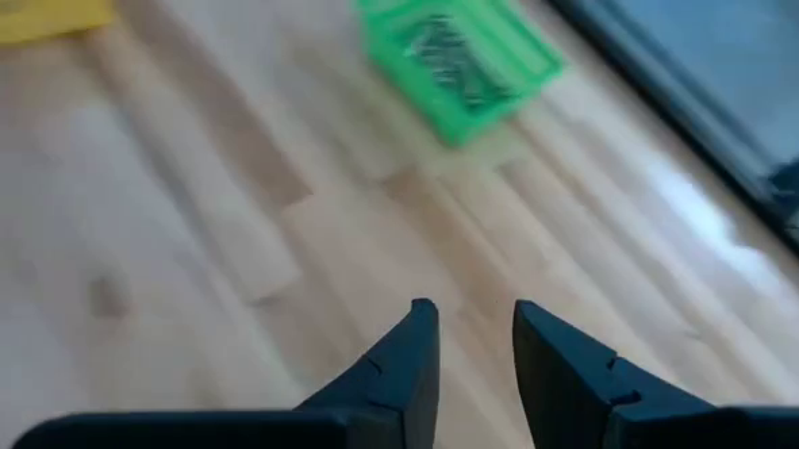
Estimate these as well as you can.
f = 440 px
Operator: gripper-frame offset to the green basket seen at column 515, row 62?
Robot: 55 millimeters to the right / 69 millimeters up / 327 millimeters forward
